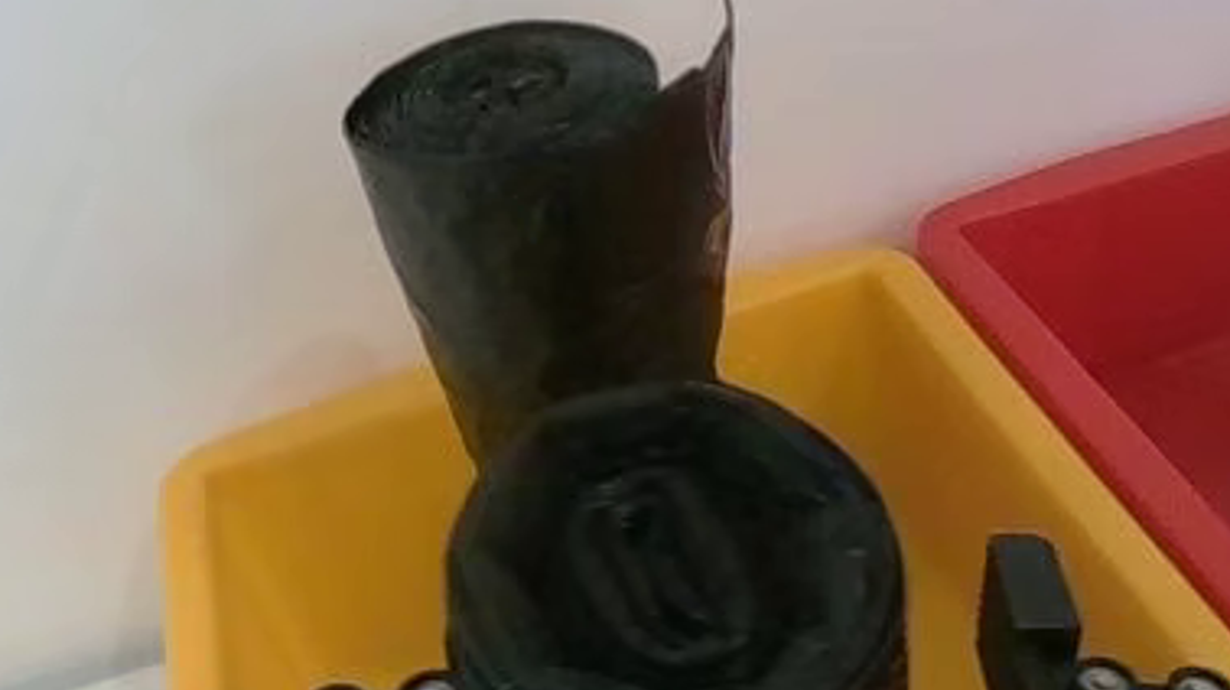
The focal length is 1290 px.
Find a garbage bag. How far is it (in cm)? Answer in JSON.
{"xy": [548, 190], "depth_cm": 17.8}
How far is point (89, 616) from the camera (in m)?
0.319
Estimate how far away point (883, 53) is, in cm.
31.8
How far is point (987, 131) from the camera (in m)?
0.345
